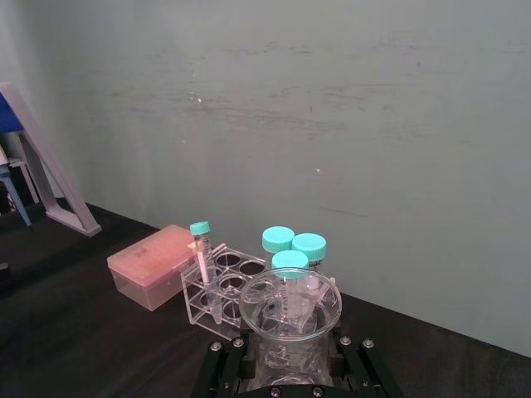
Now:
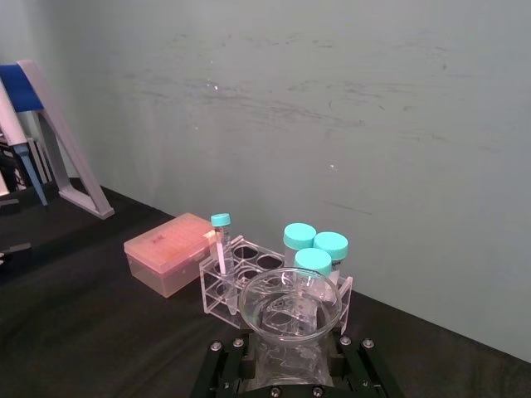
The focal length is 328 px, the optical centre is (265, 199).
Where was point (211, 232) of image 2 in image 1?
[194, 242]
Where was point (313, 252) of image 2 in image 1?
[290, 254]
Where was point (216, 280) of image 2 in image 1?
[199, 290]
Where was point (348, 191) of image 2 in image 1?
[335, 195]
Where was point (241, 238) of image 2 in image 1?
[223, 246]
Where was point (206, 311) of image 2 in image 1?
[191, 322]
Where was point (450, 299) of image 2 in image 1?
[445, 297]
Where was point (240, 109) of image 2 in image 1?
[224, 120]
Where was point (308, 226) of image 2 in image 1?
[286, 229]
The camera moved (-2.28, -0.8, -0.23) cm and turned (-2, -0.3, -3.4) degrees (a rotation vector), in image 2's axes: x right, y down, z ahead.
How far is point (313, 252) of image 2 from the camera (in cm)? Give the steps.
In image 1: (290, 254)
Lens distortion: small
Without the rotation = (290, 254) rotated by (2, 0.3, 3.4) degrees = (289, 244)
Disparity in x = 289 − 313 = -24 px
Pixels from centre = 289 − 265 = 24 px
Depth = (focal length × move right − pixels from centre × move ahead) ÷ disparity = (328 × (-2.28) − 24 × (-0.23)) ÷ (-24) = (-747.84 − (-5.52)) ÷ (-24) = -742.32 ÷ (-24) = 30.9 cm
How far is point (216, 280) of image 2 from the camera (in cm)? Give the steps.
In image 1: (199, 290)
Lens distortion: small
Without the rotation = (199, 290) rotated by (2, 0.3, 3.4) degrees = (196, 274)
Disparity in x = 196 − 216 = -20 px
Pixels from centre = 196 − 265 = -69 px
Depth = (focal length × move right − pixels from centre × move ahead) ÷ disparity = (328 × (-2.28) − (-69) × (-0.23)) ÷ (-20) = (-747.84 − 15.87) ÷ (-20) = -763.71 ÷ (-20) = 38.2 cm
